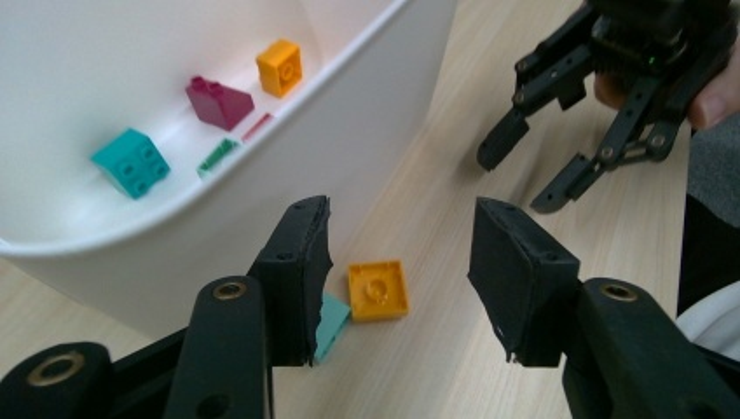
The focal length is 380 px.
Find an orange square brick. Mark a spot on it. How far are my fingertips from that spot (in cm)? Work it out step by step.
Where the fingertips would meet: at (401, 234), depth ≈ 11.4 cm
Orange square brick: at (379, 295), depth ≈ 21.7 cm
Forward = object depth - fingertip depth = 21.7 - 11.4 = 10.3 cm
Right of the fingertips ≈ -0.4 cm
Down from the fingertips ≈ 4.2 cm
Straight-line distance = √(forward² + right² + down²) = √(10.3² + (-0.4)² + 4.2²) = 11.1 cm
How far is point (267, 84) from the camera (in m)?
0.305
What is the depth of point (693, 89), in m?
0.187
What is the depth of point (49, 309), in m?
0.212
